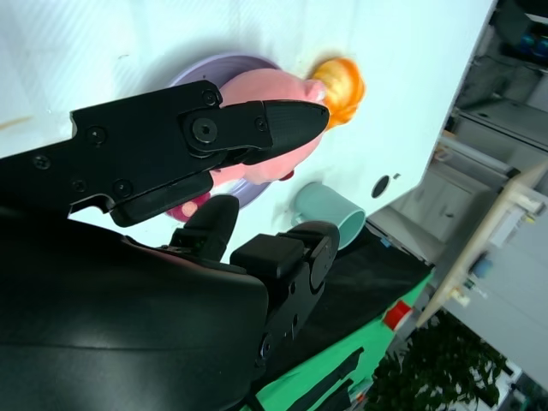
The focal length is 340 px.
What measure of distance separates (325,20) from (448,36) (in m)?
0.321

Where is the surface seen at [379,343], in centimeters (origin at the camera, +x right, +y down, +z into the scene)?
(35.6, 46.9, 115.8)

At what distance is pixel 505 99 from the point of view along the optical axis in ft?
8.540

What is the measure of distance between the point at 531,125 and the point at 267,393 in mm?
2498

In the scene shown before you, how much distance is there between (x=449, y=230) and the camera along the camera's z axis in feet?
7.056

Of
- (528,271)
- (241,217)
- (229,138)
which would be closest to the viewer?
(229,138)

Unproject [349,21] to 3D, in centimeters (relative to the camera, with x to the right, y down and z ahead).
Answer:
(8.8, -22.3, 40.1)

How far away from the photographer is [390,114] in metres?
0.590

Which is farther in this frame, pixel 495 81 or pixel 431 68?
pixel 495 81

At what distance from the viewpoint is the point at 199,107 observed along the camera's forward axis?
84 mm

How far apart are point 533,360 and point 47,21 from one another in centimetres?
306.2

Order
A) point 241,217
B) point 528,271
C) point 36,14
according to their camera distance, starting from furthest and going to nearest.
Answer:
point 528,271 > point 241,217 > point 36,14

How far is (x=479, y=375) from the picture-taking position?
3165 mm

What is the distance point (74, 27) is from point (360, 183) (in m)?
0.531

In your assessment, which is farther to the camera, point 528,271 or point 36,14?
point 528,271

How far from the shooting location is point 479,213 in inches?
79.56

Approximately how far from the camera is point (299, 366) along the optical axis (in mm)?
789

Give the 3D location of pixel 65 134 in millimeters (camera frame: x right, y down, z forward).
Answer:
(-168, -59, 266)

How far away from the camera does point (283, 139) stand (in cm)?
10.1

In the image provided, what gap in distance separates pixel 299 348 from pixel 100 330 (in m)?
0.848

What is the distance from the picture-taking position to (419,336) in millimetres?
3387

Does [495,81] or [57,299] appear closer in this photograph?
[57,299]

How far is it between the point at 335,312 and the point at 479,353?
295.4 cm
